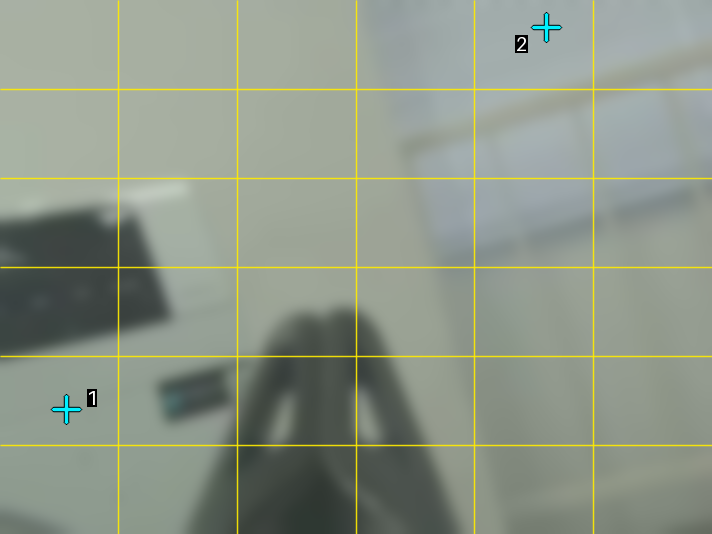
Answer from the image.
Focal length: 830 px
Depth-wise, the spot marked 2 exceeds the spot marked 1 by 1.40 m.
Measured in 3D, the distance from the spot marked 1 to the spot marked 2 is 1.64 m.
